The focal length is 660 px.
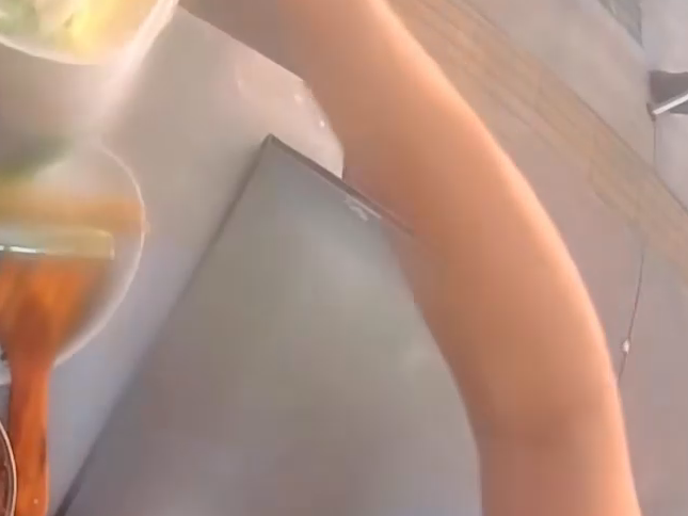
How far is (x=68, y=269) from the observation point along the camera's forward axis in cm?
48.4

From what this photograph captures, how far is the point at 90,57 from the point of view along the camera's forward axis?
0.380 meters

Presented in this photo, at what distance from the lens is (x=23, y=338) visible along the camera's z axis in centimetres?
45.1

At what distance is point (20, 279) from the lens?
462mm

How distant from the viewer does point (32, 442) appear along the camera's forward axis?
437 millimetres
